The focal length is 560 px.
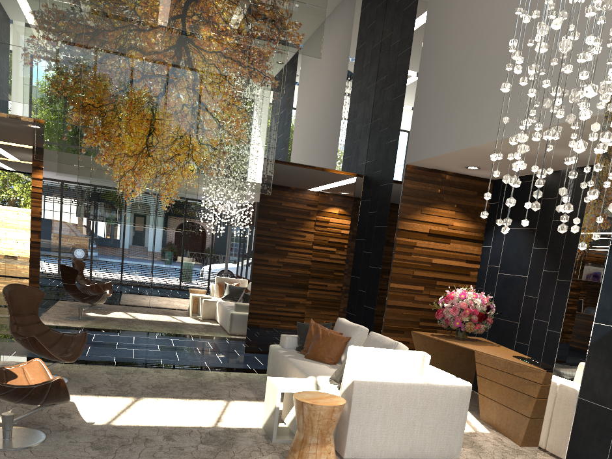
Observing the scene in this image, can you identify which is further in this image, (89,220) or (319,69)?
(319,69)

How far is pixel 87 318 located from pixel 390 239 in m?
4.21

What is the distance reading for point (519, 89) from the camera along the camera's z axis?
212 inches

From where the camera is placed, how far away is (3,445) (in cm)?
363

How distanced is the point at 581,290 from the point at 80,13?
587 cm

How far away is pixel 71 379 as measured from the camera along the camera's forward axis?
5582 millimetres

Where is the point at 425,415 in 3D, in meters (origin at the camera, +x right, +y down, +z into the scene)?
(0.94, 1.44, 4.21)

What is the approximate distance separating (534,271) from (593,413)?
3.00m

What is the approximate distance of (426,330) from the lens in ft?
24.5

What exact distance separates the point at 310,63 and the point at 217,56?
1.72 meters

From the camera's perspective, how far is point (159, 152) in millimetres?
6991

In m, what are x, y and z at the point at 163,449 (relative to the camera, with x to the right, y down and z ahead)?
(-1.05, 1.59, 3.90)

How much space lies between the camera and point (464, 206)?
25.1 ft

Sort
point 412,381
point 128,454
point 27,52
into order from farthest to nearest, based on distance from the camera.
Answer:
1. point 27,52
2. point 412,381
3. point 128,454

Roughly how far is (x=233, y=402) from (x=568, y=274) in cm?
383

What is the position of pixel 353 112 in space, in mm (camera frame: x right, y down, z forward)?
(692, -1628, 8681)

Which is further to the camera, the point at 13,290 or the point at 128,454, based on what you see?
the point at 13,290

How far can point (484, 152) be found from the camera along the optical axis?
6.15 m

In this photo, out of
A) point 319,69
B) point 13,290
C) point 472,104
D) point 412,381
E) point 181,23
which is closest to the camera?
point 412,381

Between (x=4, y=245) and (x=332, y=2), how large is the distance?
1153cm

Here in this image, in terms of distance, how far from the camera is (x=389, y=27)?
8609 millimetres

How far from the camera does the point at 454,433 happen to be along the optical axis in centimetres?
429

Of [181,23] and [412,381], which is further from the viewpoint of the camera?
[181,23]
